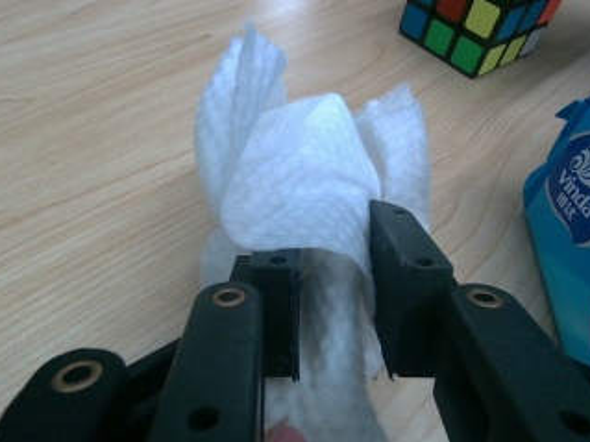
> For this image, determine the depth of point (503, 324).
6.2 centimetres
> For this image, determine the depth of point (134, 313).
11.6 centimetres
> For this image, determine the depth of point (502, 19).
17.9 centimetres
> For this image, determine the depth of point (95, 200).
14.0 centimetres
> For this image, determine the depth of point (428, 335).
7.5 centimetres
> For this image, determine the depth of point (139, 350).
11.0 centimetres
